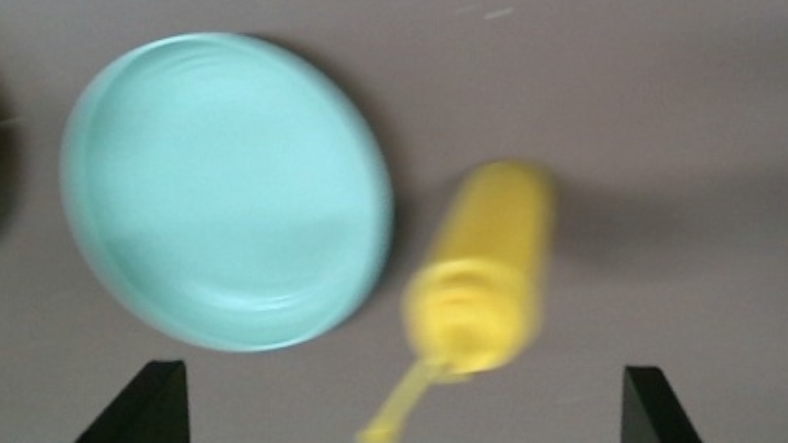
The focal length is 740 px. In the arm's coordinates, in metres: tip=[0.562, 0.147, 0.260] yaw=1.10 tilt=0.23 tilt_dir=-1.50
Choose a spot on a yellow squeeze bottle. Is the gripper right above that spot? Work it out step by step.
Yellow squeeze bottle: pixel (470, 305)
Spot straight below the gripper: (528, 112)
Offset right in the image: about -0.007 m
Offset up in the image: about -0.041 m
Image right, in the arm's axes = (cos(yaw), sin(yaw)) = (cos(1.10), sin(1.10)) = (0.454, 0.891)
Image up, in the arm's axes = (-sin(yaw), cos(yaw)) = (-0.891, 0.454)
Move = offset right * image right + offset up * image up = -0.007 * (0.454, 0.891) + (-0.041) * (-0.891, 0.454) = (0.033, -0.025) m
New position = tip + move = (0.562, 0.147) + (0.033, -0.025) = (0.595, 0.122) m
Length of the move = sqrt(0.033^2 + (-0.025)^2) = 0.041 m
Lined up (within 0.02 m)? 0.041 >= 0.02, so no
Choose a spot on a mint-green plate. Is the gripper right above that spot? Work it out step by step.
Mint-green plate: pixel (229, 190)
Spot straight below the gripper: (528, 112)
Offset right in the image: about -0.184 m
Offset up in the image: about -0.055 m
Image right, in the arm's axes = (cos(yaw), sin(yaw)) = (cos(1.10), sin(1.10)) = (0.454, 0.891)
Image up, in the arm's axes = (-sin(yaw), cos(yaw)) = (-0.891, 0.454)
Move = offset right * image right + offset up * image up = -0.184 * (0.454, 0.891) + (-0.055) * (-0.891, 0.454) = (-0.035, -0.189) m
New position = tip + move = (0.562, 0.147) + (-0.035, -0.189) = (0.527, -0.042) m
Length of the move = sqrt((-0.035)^2 + (-0.189)^2) = 0.192 m
Lined up (within 0.02 m)? 0.192 >= 0.02, so no
